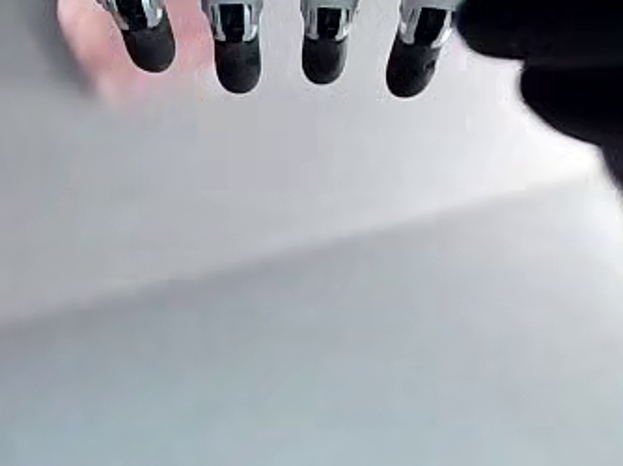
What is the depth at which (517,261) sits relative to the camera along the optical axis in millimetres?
1085

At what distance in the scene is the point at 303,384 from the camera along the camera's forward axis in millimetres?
998

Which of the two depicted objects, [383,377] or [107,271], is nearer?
[383,377]

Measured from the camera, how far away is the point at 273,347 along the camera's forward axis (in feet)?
3.52

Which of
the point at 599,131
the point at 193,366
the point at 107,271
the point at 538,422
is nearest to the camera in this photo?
the point at 599,131

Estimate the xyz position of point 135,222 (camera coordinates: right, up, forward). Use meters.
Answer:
(-0.375, 0.024, 1.203)

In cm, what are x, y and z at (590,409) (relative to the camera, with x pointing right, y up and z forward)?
(42.5, -26.7, 87.3)

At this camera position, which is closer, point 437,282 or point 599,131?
point 599,131

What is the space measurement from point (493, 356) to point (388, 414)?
0.20m

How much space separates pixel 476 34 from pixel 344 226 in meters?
1.16

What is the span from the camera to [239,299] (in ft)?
3.93

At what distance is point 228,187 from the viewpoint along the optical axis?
3.837 ft

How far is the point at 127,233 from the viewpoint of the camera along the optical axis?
1220mm

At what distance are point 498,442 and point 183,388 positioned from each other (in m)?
0.55

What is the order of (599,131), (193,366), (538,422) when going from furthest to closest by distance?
(193,366), (538,422), (599,131)

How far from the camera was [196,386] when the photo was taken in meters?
1.05

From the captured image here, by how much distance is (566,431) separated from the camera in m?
0.86

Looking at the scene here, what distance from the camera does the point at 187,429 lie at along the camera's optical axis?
38.98 inches

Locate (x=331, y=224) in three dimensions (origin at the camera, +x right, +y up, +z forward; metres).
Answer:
(0.041, 0.020, 1.255)

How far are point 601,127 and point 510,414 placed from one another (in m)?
0.87

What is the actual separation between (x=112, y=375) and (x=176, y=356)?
0.409 feet

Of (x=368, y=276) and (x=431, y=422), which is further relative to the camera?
(x=368, y=276)

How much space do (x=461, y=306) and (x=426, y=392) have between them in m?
0.18
